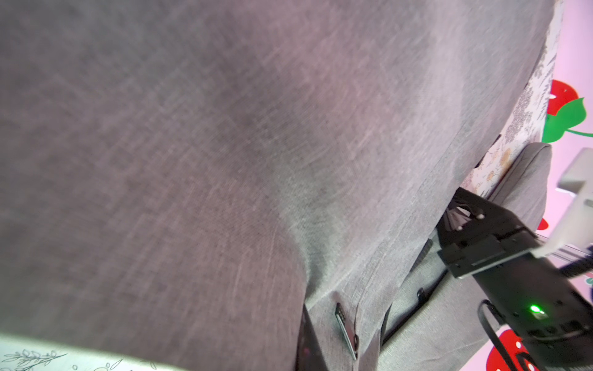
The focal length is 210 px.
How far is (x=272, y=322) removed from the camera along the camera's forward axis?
66 millimetres

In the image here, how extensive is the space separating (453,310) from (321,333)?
0.901 feet

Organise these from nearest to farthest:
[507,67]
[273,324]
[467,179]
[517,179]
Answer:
[273,324]
[507,67]
[467,179]
[517,179]

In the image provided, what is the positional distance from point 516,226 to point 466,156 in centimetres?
8.3

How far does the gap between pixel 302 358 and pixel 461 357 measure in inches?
18.35

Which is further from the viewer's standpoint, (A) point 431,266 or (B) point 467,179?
(B) point 467,179

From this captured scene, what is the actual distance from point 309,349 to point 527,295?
19.1 cm

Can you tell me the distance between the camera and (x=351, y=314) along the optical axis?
0.147m

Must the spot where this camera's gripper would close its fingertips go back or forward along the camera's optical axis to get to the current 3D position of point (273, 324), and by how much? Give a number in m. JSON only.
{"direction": "back", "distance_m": 0.030}

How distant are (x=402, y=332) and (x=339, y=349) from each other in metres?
0.174

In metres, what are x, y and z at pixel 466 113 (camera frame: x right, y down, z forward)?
(0.100, -0.041, 0.118)

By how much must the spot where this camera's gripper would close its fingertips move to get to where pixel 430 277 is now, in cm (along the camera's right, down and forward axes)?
(17.7, 5.4, 16.8)

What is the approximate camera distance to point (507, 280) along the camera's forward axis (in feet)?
0.532

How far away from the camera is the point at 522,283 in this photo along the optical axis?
15.8cm

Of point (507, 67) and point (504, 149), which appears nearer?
point (507, 67)

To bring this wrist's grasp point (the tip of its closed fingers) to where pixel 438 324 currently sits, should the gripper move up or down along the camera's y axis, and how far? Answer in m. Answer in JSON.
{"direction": "down", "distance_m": 0.124}

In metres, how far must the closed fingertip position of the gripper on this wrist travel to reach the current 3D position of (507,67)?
0.182

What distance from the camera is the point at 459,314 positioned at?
0.298 meters

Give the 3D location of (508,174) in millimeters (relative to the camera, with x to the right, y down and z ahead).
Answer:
(390, -27, 370)

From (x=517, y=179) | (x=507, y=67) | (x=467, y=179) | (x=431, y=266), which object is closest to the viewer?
(x=507, y=67)

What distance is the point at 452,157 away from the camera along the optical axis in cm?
14.1

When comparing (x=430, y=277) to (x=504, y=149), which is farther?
(x=504, y=149)

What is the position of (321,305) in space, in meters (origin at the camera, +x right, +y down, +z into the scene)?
(0.018, 0.066, 0.126)

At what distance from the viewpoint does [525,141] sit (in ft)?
1.205

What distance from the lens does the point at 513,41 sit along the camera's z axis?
0.388 feet

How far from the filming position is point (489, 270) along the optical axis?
173 mm

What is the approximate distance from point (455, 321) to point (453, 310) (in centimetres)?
2.6
